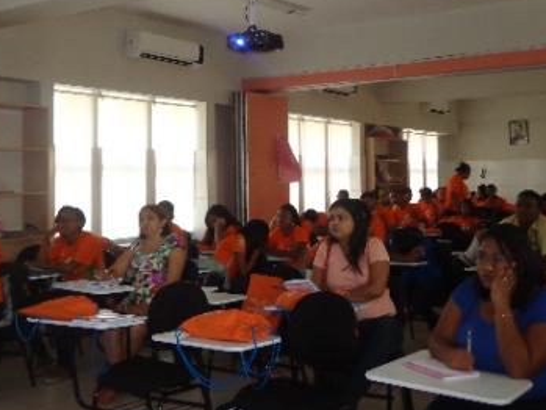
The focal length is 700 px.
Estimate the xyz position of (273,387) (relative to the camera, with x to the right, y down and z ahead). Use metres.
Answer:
(0.00, 0.80, 3.17)

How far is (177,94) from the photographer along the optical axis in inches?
325

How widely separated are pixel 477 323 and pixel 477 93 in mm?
9396

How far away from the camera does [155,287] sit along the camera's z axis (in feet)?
14.1

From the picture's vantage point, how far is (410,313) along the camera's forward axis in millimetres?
5857

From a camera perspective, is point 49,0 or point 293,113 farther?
point 293,113

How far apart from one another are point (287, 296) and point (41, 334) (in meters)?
2.56

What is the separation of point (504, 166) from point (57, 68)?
10.7 metres

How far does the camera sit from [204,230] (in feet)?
28.7

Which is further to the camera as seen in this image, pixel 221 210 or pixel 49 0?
pixel 221 210

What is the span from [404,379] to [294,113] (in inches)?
326

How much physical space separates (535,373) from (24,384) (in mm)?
3702

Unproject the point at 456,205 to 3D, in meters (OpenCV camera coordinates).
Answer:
(2.73, 0.01, 10.38)

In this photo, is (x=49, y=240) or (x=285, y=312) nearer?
(x=285, y=312)

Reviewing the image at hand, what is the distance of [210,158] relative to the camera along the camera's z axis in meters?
8.75

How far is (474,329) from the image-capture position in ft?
8.61

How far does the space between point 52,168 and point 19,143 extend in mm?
508

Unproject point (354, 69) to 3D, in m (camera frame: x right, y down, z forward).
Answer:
(0.96, -1.60, 8.17)

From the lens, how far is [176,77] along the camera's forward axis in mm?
8234

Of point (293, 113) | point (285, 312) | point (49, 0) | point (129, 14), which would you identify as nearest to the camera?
point (285, 312)

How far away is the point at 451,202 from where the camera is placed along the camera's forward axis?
34.5 ft

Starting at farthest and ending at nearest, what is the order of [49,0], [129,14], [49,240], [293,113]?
[293,113] > [129,14] > [49,240] > [49,0]

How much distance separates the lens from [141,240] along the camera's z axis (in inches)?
178
